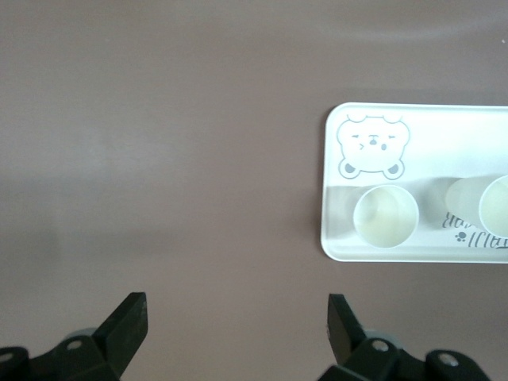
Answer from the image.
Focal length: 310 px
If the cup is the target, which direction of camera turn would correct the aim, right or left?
right
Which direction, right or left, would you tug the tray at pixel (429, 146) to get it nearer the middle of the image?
left
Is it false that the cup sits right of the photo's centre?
no
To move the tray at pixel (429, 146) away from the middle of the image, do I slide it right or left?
right
